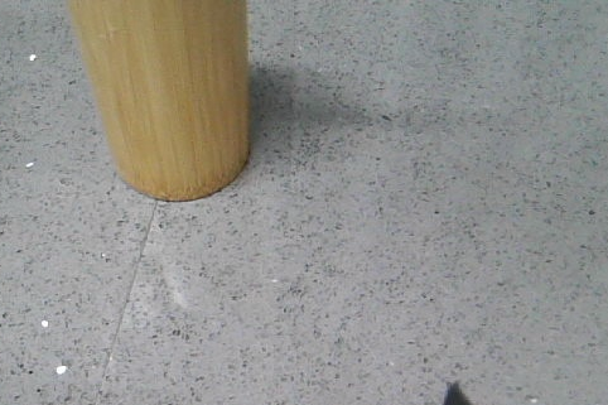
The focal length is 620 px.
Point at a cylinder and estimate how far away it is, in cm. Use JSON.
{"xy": [164, 59], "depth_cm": 26.6}
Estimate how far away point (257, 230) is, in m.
0.338
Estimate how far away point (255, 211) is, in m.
0.344
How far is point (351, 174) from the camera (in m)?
0.357
